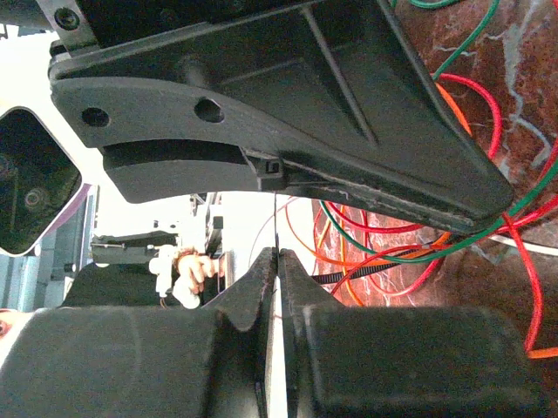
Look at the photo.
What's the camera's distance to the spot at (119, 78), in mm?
Around 86 mm.
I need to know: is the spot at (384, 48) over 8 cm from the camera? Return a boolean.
true
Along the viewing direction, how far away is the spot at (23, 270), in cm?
About 336.0 cm from the camera.
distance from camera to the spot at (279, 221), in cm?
I'd estimate 34.2 cm.
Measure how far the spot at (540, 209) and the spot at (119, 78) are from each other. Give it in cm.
My estimate is 11.6 cm.
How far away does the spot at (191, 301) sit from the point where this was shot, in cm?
Depth: 63.6 cm.
